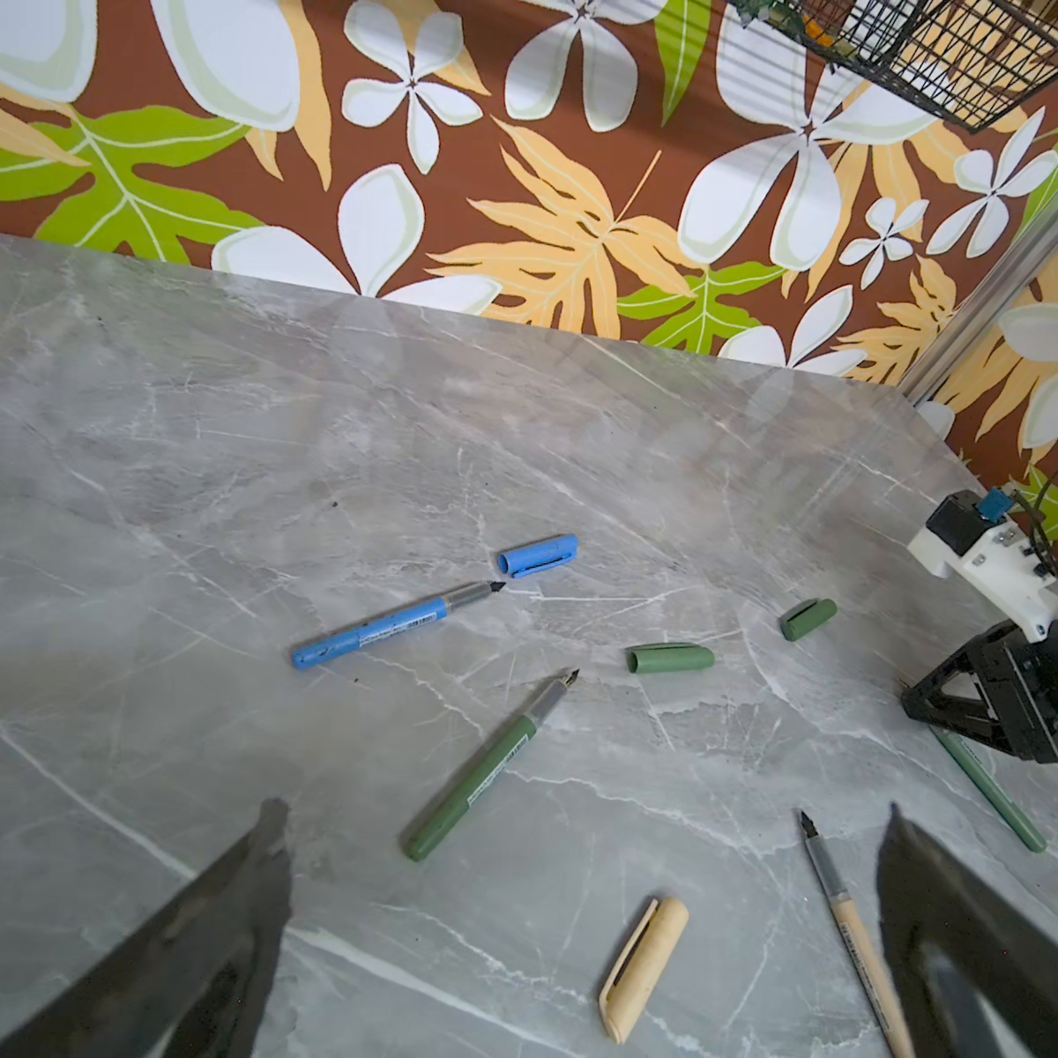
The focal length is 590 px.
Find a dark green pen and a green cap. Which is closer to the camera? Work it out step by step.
Dark green pen: at (500, 751), depth ≈ 29.3 cm
Green cap: at (659, 655), depth ≈ 36.2 cm
Depths: 29.3 < 36.2
Closer to the camera: dark green pen
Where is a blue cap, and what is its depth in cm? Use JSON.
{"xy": [553, 553], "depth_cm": 38.7}
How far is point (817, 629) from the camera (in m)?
0.448
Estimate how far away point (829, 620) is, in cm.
45.8
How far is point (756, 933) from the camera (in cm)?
29.1
